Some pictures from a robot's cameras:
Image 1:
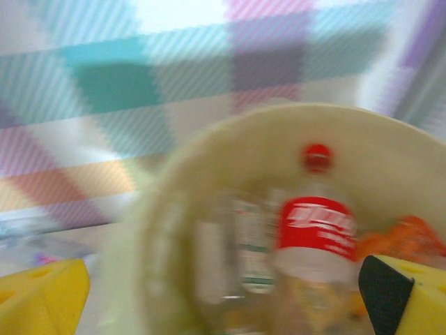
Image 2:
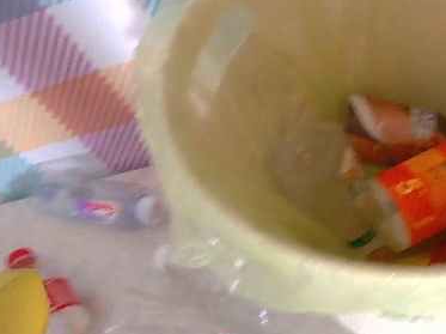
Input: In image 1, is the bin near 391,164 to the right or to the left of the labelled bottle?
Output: Right
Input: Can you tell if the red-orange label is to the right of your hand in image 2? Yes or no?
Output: Yes
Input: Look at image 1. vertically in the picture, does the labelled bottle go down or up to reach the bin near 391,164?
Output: Up
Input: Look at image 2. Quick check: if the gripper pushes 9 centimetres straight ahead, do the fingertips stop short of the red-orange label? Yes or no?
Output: Yes
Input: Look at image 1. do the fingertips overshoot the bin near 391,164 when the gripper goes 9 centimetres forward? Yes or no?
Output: No
